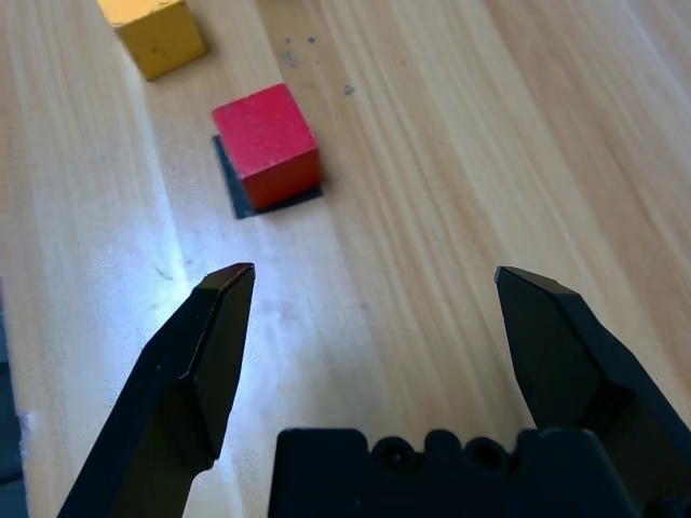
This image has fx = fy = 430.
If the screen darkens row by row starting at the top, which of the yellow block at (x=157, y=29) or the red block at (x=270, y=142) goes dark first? the yellow block
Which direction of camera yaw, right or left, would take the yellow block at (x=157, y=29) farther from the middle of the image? right
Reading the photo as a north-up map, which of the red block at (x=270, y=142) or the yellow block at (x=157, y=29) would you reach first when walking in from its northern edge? the yellow block
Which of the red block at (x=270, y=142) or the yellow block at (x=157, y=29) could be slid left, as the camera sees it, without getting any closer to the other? the yellow block
